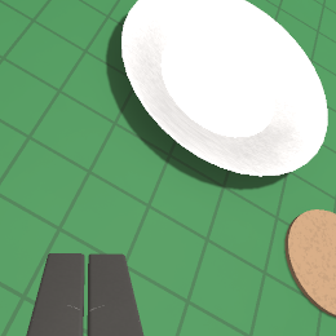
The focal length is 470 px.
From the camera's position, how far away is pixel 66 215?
1.043 feet

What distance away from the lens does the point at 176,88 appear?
1.347ft

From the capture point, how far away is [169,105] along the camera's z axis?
39.3 cm

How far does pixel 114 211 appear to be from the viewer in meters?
0.336

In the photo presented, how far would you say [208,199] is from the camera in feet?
1.241

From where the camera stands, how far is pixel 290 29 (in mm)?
528

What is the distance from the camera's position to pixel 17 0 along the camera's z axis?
0.381 meters
